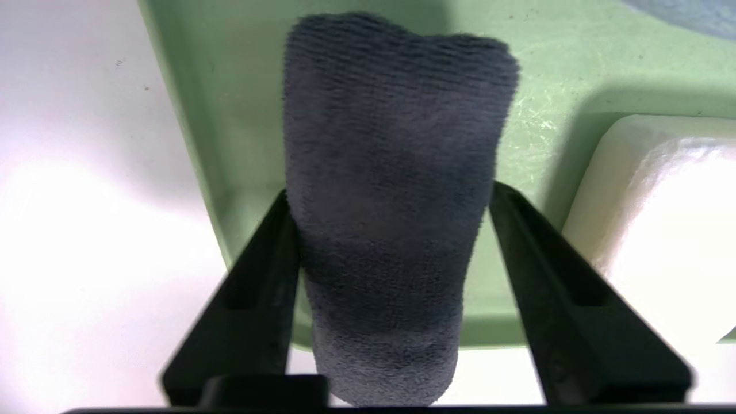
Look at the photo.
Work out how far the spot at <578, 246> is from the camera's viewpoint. About 125 mm from the camera.
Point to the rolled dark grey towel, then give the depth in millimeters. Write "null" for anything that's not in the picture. <391, 189>, 84 mm
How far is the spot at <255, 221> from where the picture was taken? It's roughly 135 mm from the lens.
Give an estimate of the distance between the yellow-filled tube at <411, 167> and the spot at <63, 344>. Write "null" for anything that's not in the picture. null
